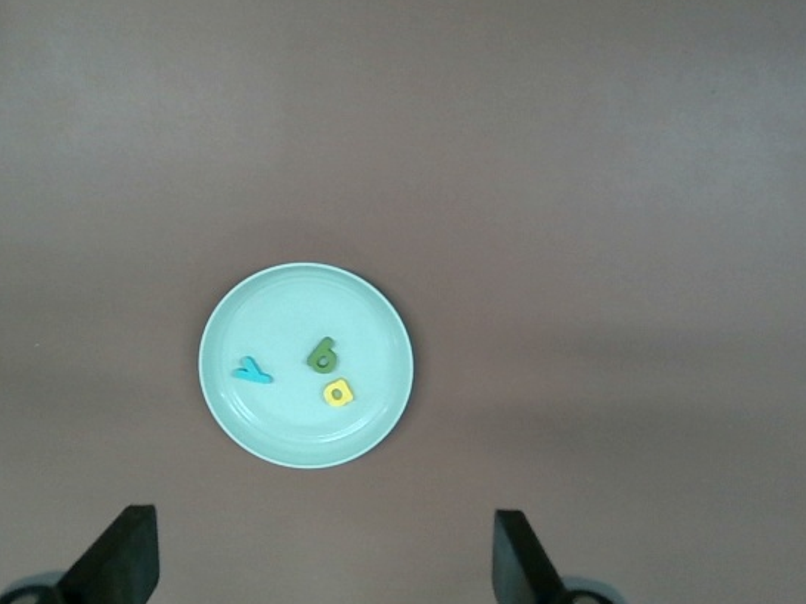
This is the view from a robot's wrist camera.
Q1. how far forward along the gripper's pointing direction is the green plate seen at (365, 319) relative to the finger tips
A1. Close to 37.7 cm.

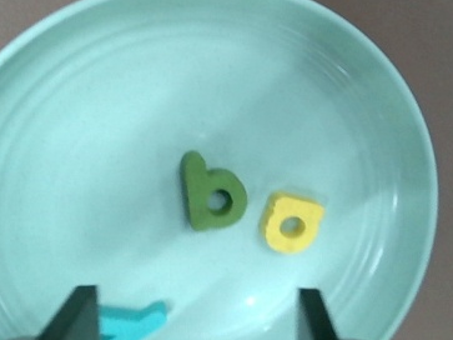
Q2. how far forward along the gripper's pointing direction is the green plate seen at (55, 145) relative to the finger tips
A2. Close to 2.5 cm.

